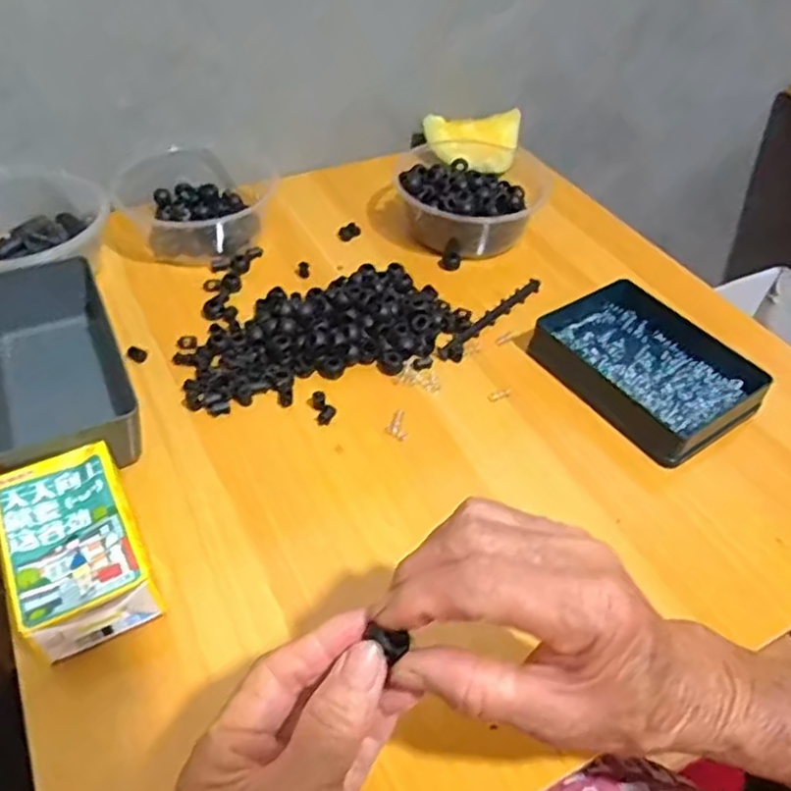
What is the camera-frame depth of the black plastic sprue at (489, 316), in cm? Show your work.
Edge pixels: (442, 360), (535, 279)
Physical size across the line of sight ≈ 10.3 cm
Size in pixels = √((535 - 442)² + (360 - 279)²) = 123 px
Focal length ≈ 670 px
Distance = focal length × physical size / size in pixels = 670 × 10.3 / 123 = 56.1 cm
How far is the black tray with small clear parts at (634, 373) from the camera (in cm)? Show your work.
Edge pixels: (572, 301), (728, 431)
Physical size across the line of sight ≈ 15.5 cm
Size in pixels = √((728 - 572)² + (431 - 301)²) = 203 px
Distance = focal length × physical size / size in pixels = 670 × 15.5 / 203 = 51.2 cm
